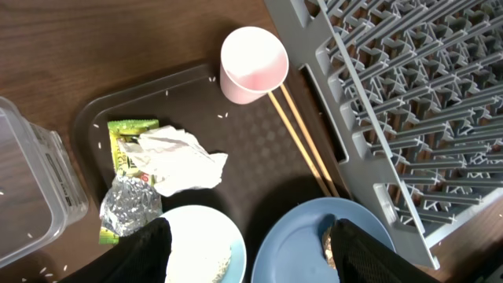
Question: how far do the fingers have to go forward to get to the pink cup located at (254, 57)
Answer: 26.3 cm

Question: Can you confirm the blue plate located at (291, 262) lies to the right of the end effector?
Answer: yes

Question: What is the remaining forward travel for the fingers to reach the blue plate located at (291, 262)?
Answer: 16.2 cm

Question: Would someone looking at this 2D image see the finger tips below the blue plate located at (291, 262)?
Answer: no

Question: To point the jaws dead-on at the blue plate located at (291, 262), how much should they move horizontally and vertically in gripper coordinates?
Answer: right by 5.1 cm; down by 22.1 cm

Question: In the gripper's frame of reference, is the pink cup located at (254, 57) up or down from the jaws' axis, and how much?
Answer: up by 2.6 cm

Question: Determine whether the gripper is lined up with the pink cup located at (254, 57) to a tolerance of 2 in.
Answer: yes

